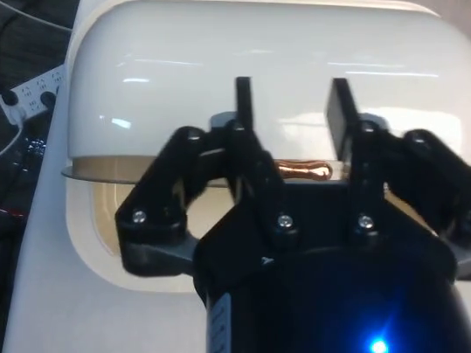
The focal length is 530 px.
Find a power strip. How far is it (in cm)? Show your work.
Pixel: (25, 99)
Endpoints: (28, 80), (43, 111)
Size in pixels = sqrt((43 - 28)**2 + (111 - 80)**2) = 34 px
True size ~ 8.6 cm
Depth = focal length * true size / size in pixels = 530 * 8.6 / 34 = 134.1 cm
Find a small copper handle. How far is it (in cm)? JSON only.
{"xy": [292, 169], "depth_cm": 33.3}
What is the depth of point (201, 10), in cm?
37.4
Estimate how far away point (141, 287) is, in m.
0.46
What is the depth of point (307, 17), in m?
0.37
